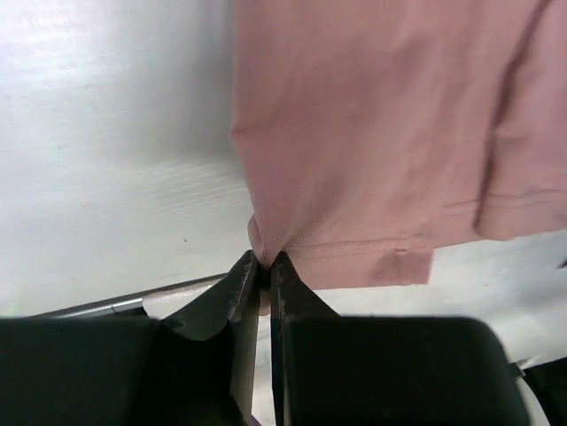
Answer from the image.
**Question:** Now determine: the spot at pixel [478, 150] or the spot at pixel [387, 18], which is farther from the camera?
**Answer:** The spot at pixel [478, 150].

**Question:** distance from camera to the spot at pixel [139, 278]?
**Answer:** 22.2 cm.

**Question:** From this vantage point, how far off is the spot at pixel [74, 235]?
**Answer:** 18.4 cm.

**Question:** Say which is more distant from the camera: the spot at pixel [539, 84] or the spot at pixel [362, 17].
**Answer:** The spot at pixel [539, 84].

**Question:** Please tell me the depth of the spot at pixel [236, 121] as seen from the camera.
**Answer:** 15.9 cm.

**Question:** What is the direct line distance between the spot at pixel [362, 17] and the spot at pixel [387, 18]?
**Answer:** 1.1 cm.

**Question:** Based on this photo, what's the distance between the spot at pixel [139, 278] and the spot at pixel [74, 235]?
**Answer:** 5.2 cm.

